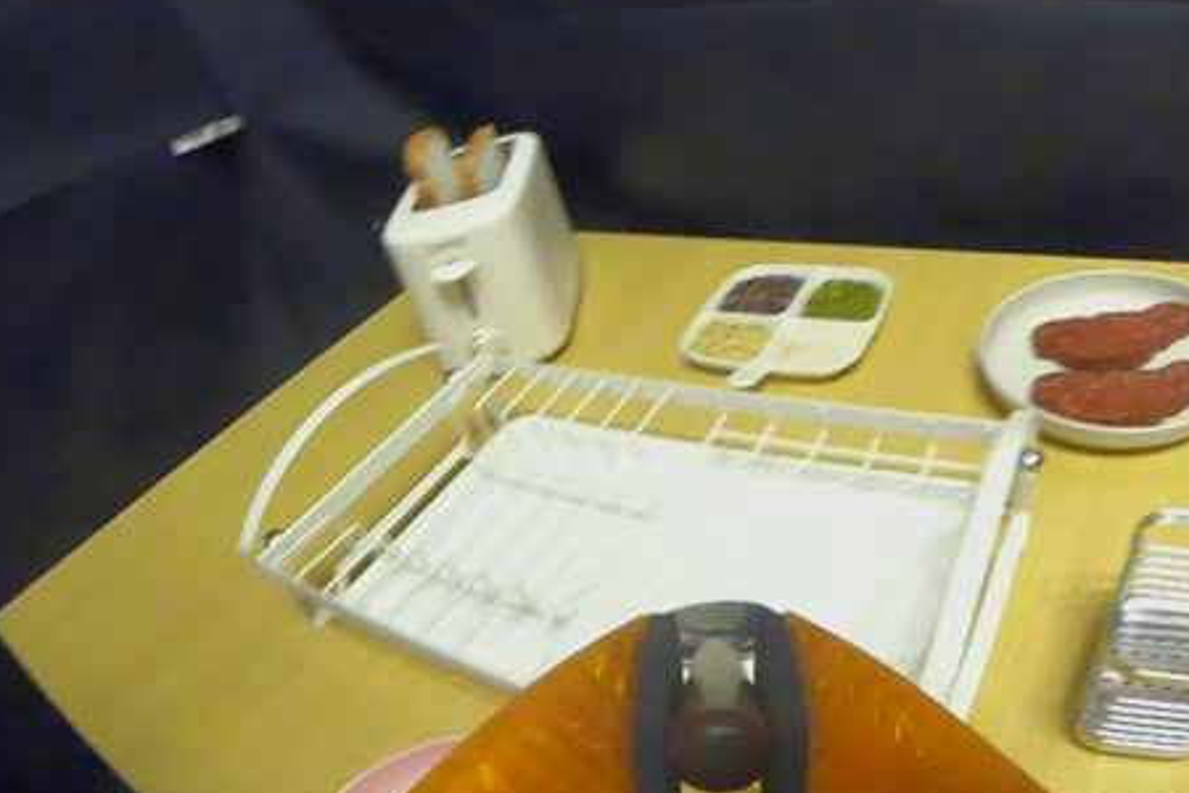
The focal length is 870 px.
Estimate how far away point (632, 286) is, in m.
0.85
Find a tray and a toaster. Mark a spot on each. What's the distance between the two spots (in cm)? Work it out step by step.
Tray: at (788, 321), depth: about 72.1 cm
Toaster: at (482, 252), depth: about 66.1 cm
Offset across the image: about 25.2 cm
Depth offset = 72.1 - 66.1 = 6.0 cm
Straight-line distance = sqrt(offset across the image^2 + depth offset^2) = sqrt(25.2^2 + 6.0^2) = 25.9 cm
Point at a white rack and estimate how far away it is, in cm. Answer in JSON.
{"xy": [627, 514], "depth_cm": 52.5}
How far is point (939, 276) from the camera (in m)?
0.76
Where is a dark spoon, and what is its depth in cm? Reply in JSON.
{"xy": [720, 715], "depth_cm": 9.8}
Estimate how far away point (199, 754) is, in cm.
37.0
